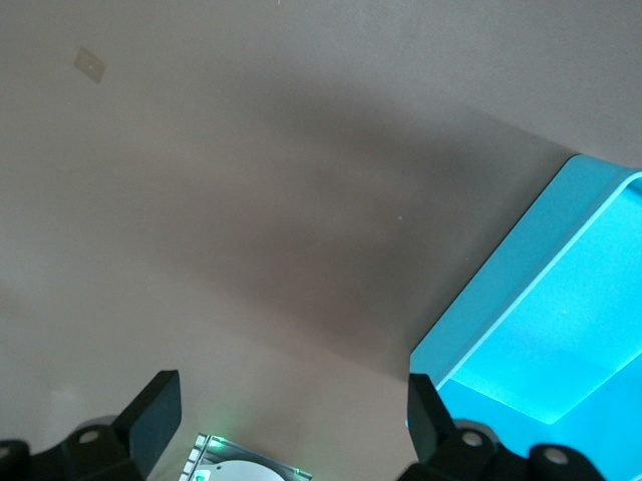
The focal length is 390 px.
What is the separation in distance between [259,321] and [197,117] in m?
0.256

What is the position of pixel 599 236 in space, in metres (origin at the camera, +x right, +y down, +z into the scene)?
(0.283, -0.005, 0.395)

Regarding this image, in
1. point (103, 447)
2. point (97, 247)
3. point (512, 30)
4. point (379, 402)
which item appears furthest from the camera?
point (379, 402)

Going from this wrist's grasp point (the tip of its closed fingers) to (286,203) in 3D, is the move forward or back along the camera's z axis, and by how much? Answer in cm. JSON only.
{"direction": "forward", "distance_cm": 26.1}

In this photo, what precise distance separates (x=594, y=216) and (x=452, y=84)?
165 mm

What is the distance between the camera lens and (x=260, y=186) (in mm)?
420

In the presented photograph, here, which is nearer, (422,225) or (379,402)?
(422,225)

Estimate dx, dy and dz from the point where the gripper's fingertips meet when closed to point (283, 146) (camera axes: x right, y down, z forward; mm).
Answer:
(-30, -158, 234)

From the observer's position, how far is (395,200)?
0.408m

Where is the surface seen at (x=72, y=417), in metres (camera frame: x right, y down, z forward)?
(-0.418, 0.293, 0.640)

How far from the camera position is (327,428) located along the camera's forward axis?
0.574 meters

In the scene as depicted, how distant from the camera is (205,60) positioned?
1.215 feet

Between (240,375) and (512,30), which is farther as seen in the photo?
(240,375)

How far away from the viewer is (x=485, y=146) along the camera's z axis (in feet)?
1.226

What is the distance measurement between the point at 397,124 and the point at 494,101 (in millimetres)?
89

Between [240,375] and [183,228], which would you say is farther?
[240,375]

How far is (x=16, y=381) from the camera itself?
61.5 centimetres

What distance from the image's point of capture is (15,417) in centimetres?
65.7

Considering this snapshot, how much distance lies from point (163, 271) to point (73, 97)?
214 mm

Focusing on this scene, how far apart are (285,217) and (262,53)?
166 millimetres

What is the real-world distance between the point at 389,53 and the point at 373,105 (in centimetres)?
4.7

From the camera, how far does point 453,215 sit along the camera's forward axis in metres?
0.407

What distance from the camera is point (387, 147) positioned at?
38.5 centimetres

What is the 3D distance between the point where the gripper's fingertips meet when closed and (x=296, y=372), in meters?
0.388

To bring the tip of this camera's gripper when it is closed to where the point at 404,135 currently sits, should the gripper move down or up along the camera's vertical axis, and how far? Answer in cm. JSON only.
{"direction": "up", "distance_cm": 16.4}

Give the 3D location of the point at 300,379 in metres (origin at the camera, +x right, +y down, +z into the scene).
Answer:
(-0.032, 0.190, 0.537)

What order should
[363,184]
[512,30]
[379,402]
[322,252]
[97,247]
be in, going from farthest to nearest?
1. [379,402]
2. [97,247]
3. [322,252]
4. [363,184]
5. [512,30]
